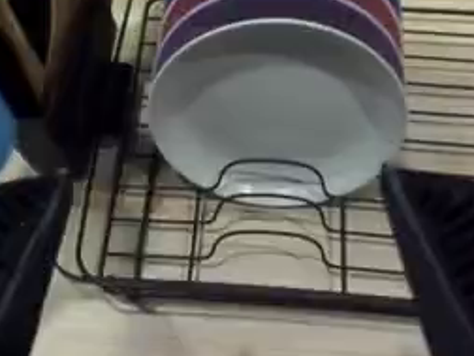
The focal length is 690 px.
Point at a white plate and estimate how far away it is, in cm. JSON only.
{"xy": [277, 91], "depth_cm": 46.9}
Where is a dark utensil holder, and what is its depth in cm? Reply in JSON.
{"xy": [61, 136], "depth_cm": 45.7}
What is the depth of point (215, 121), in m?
0.49
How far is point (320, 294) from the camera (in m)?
0.41
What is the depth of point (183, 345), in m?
0.48
